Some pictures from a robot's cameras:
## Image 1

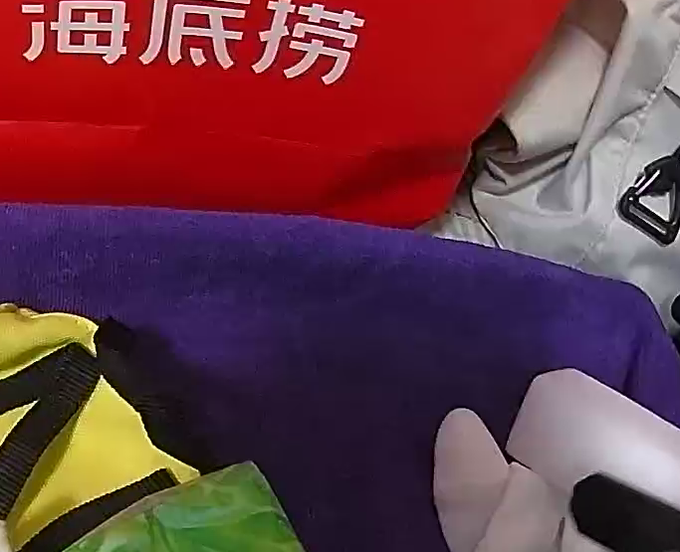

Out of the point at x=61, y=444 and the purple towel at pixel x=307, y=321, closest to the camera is the point at x=61, y=444.
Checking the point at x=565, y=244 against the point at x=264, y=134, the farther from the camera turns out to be the point at x=565, y=244.
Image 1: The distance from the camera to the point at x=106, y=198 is 8 in.
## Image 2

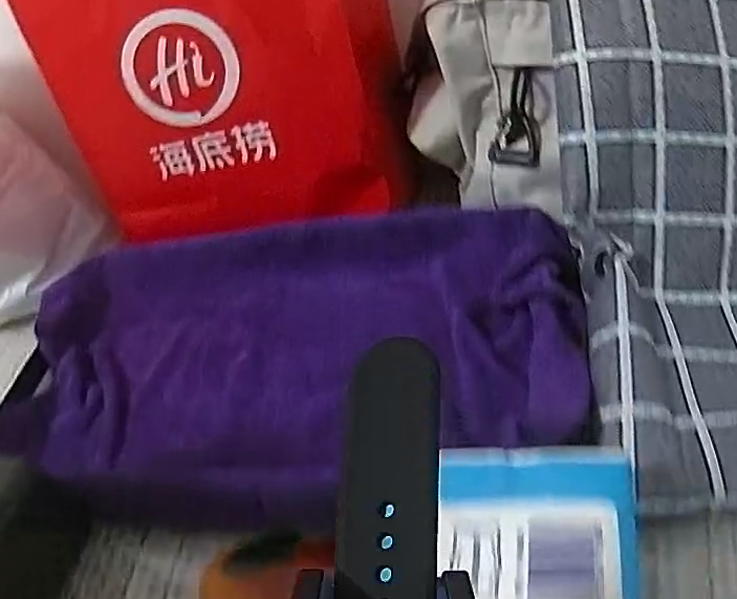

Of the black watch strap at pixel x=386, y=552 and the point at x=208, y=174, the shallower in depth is the black watch strap at pixel x=386, y=552.
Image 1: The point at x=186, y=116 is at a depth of 7 in.
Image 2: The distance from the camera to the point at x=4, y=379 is 18 in.
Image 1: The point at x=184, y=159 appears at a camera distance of 8 in.
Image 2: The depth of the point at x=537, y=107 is 15 in.
